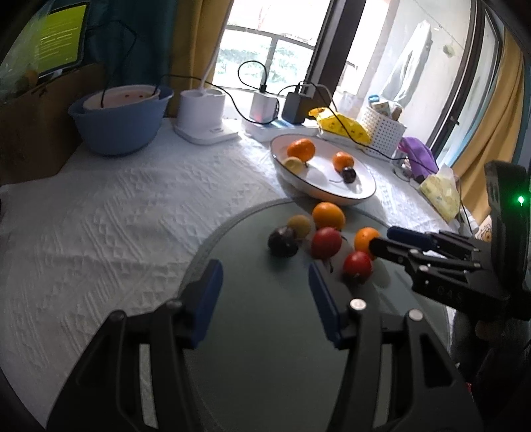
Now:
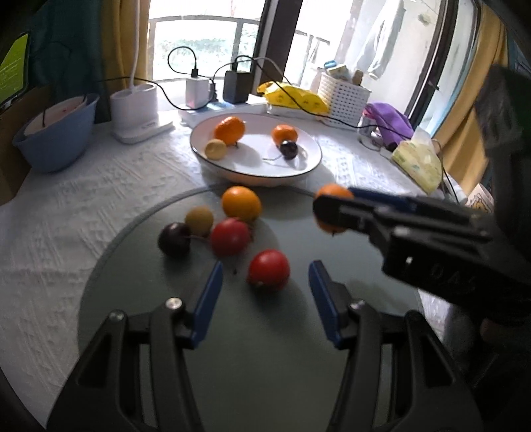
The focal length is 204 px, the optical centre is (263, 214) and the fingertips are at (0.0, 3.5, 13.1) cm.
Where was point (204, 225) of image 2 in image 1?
[305, 230]
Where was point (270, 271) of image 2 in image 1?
[360, 268]
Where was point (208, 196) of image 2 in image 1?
[294, 207]
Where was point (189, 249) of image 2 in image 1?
[297, 249]
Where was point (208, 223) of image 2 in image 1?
[308, 230]
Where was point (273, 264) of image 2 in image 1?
[363, 262]
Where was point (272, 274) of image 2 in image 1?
[363, 270]
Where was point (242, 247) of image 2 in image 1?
[337, 251]
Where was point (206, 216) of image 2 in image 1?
[306, 223]
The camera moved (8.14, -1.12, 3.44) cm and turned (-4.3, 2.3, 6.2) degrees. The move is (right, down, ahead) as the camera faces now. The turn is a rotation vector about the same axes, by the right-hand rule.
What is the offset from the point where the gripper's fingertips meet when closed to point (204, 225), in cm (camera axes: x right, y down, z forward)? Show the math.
Same point in image 1: (305, 230)
Lens distortion: small
Corrected for the turn = (305, 230) rotated by (4.3, -2.3, -6.2) degrees = (297, 210)
Shift in x = 297 - 204 = 93 px
Pixels from centre = 297 - 263 = 34 px
Depth = (focal length × move right - pixels from centre × move ahead) / shift = (204 × 8.14 - 34 × 3.44) / 93 = (1660.56 - 116.96) / 93 = 1543.6 / 93 = 16.6 cm
Right of the camera ≈ -5.0 cm
Down from the camera ≈ 0.9 cm
Offset = (right, down, depth) - fingertips = (-5.0, 0.9, 16.6) - (0.0, 3.5, 13.1) = (-5.0, -2.6, 3.5) cm
If I closed now, would that point be between the fingertips? no
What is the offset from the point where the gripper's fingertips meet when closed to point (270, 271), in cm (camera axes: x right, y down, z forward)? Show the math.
Same point in image 1: (360, 268)
Lens distortion: too large to triangulate
Depth by eye ≈ 13.4 cm
Right of the camera ≈ 0.4 cm
Down from the camera ≈ 3.9 cm
Offset = (right, down, depth) - fingertips = (0.4, 3.9, 13.4) - (0.0, 3.5, 13.1) = (0.4, 0.4, 0.3) cm
If I closed now, would that point be between the fingertips? yes
